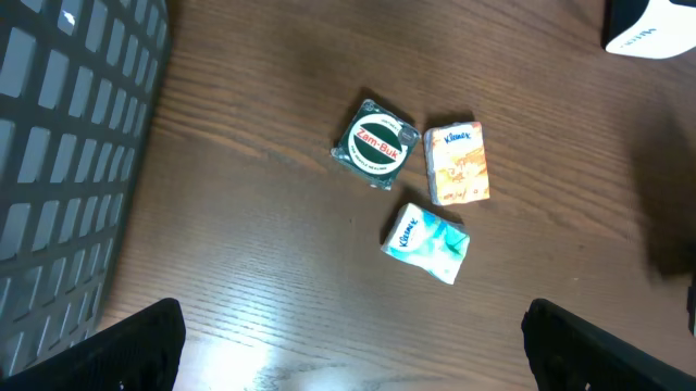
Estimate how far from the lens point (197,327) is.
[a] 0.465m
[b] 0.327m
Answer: b
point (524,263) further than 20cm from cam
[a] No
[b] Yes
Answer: b
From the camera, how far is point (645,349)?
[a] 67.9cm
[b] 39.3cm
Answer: b
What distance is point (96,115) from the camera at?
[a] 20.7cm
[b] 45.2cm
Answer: a
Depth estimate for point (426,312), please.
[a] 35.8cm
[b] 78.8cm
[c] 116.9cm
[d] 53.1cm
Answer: a
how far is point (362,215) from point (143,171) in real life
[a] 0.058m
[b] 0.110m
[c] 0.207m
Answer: c
